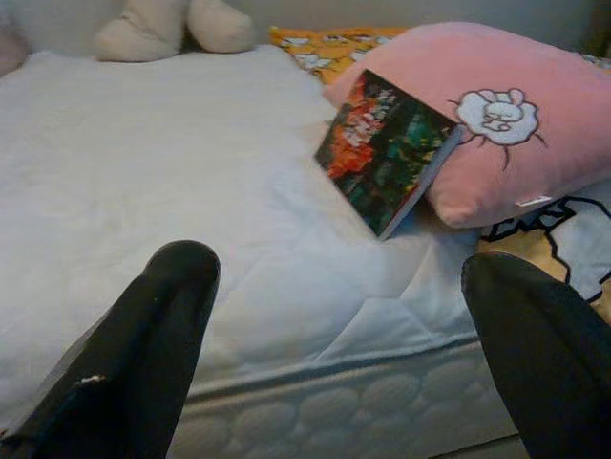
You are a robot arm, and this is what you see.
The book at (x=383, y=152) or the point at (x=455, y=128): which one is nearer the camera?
The closer one is the point at (x=455, y=128).

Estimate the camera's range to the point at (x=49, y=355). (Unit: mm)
The point at (x=49, y=355) sits about 324 mm away.

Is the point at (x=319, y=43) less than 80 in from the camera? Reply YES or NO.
YES

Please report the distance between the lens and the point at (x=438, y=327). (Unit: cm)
Maybe 38.7 cm.

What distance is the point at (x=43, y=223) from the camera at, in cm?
Estimated at 44.6 cm.

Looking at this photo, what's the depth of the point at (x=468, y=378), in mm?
Approximately 424 mm.

